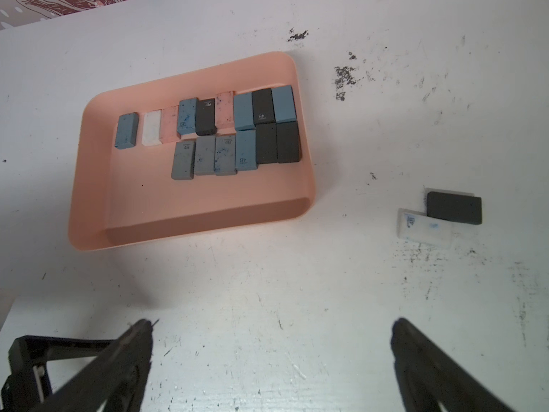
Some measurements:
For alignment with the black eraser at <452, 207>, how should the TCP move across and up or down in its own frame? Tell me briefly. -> The gripper should go 0.175 meters right and 0.029 meters down.
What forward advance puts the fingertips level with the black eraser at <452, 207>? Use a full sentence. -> The forward offset of the black eraser at <452, 207> from the gripper's fingertips along the tool axis is 0.145 meters.
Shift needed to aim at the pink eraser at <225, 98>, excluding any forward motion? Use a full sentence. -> The in-plane displacement between the gripper axis and the pink eraser at <225, 98> amounts to 0.063 meters left and 0.052 meters up.
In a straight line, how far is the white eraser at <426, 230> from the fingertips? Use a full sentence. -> The distance separating the white eraser at <426, 230> from the fingertips is 0.205 meters.
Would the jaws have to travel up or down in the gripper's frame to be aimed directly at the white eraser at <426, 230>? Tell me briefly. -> It's down in the gripper's frame.
